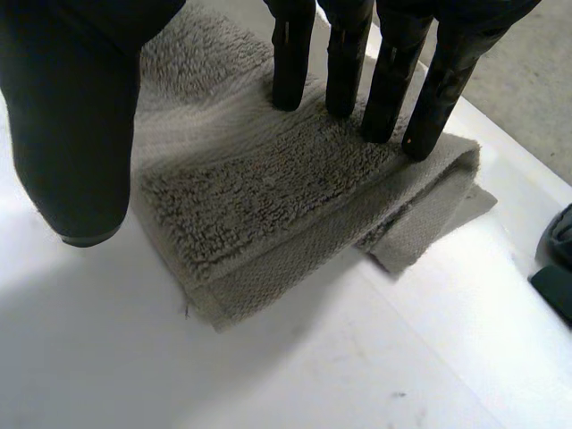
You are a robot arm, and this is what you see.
Q: What's the extra depth of the spot at (537,331) beyond the spot at (253,327)? (in millimetres) Just the number.
A: 85
Q: Find the distance between the spot at (342,345) and the camera. (in millimetres) Just the number.
A: 132
Q: Which sits further from the lens, the spot at (31,357) or the spot at (519,262)?
A: spot at (519,262)
Q: does the camera sit more than 300 millimeters from the spot at (504,343)
True or false?
A: false
Q: Range to the spot at (495,390)? (in millimetres) Just the number.
A: 156
